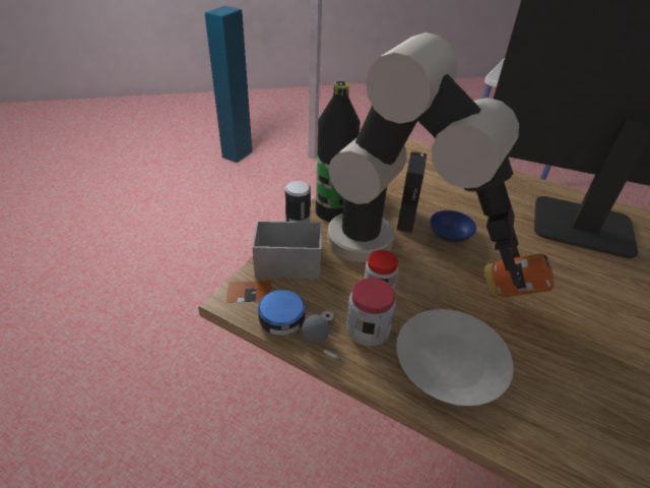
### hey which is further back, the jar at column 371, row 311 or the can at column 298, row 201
the can

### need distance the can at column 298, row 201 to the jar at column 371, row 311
approx. 29.8cm

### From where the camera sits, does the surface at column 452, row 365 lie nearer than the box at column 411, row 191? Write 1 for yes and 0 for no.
1

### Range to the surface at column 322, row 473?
approx. 125.8cm

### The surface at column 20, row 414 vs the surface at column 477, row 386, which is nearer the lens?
the surface at column 477, row 386

